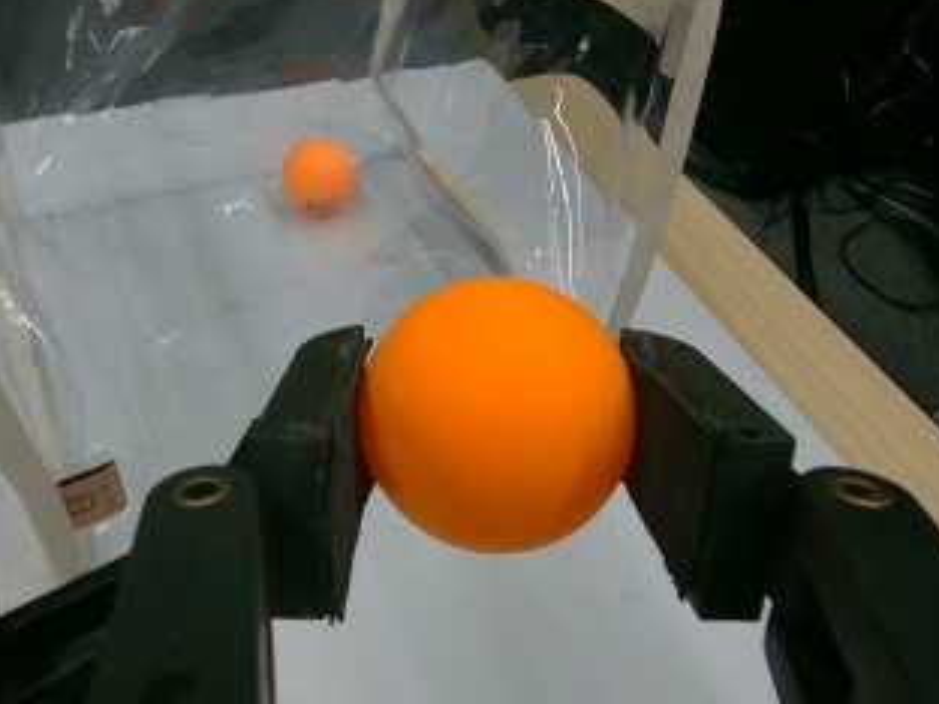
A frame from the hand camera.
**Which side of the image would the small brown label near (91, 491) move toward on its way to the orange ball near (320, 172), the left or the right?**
right

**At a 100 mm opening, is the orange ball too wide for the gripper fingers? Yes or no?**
No.

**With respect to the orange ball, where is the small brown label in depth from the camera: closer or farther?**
closer

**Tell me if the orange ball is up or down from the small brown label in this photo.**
up

